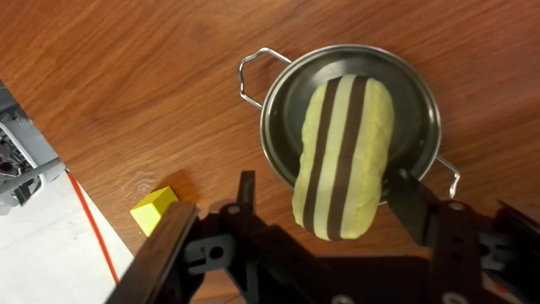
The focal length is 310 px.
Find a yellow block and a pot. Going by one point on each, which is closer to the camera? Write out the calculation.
Yellow block: at (154, 209), depth ≈ 26.3 cm
Pot: at (407, 101), depth ≈ 16.8 cm
Comparison: 16.8 < 26.3
Closer to the camera: pot
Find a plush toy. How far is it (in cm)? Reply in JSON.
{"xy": [344, 156], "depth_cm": 15.5}
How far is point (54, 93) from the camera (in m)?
0.28
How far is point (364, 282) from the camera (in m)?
0.09
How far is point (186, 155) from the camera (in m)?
0.26
